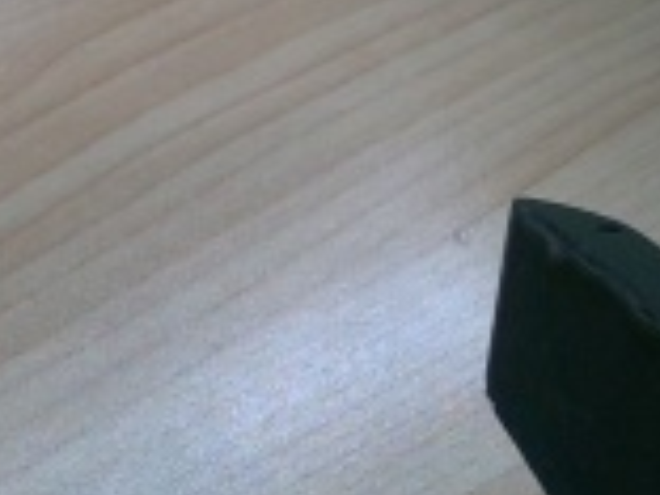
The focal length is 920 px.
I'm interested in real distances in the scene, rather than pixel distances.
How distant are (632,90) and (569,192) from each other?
0.032 metres

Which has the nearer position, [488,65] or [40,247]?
[40,247]

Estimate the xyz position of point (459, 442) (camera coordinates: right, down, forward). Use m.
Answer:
(0.019, 0.031, 0.148)

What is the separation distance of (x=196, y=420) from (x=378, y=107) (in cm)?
7.5

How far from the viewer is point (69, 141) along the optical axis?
167mm

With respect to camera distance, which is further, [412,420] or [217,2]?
[217,2]

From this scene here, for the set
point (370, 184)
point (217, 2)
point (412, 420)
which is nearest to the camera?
point (412, 420)

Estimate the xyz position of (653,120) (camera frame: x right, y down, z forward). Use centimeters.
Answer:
(6.2, -2.5, 19.5)

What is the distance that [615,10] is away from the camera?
0.693 ft

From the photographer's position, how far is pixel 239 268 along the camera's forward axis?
0.159 meters

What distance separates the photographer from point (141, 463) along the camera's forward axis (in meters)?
0.136

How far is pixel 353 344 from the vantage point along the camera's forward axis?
154 millimetres

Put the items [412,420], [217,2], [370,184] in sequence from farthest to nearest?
1. [217,2]
2. [370,184]
3. [412,420]

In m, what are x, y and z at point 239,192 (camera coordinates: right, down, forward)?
(-0.017, -0.010, 0.167)

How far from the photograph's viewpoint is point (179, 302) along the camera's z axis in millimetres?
153

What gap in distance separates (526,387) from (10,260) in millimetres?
90

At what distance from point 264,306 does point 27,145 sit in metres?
0.054

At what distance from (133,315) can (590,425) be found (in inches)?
3.18

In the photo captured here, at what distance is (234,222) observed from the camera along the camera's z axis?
16.4 cm

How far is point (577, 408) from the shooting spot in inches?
3.74

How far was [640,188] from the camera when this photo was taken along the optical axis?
7.26 inches

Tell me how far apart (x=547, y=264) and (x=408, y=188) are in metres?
0.076
